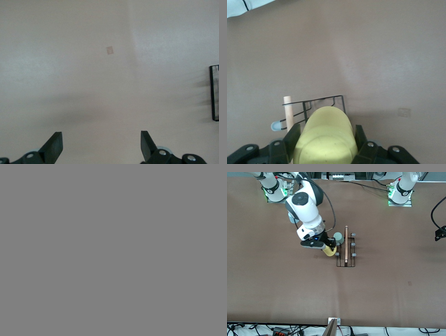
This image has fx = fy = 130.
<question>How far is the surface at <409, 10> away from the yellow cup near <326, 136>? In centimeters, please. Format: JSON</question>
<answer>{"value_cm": 40}</answer>
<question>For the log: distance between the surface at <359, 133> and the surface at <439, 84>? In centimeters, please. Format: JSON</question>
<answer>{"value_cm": 30}</answer>
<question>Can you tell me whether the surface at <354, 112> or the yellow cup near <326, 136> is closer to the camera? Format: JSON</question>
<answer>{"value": "yellow cup near <326, 136>"}</answer>
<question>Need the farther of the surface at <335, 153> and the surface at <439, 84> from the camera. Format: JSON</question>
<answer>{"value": "surface at <439, 84>"}</answer>
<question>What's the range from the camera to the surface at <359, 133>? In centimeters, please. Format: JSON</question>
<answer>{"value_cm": 13}</answer>
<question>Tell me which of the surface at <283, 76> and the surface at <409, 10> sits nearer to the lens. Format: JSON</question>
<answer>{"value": "surface at <409, 10>"}</answer>
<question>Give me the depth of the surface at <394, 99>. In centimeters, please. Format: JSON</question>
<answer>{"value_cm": 35}</answer>
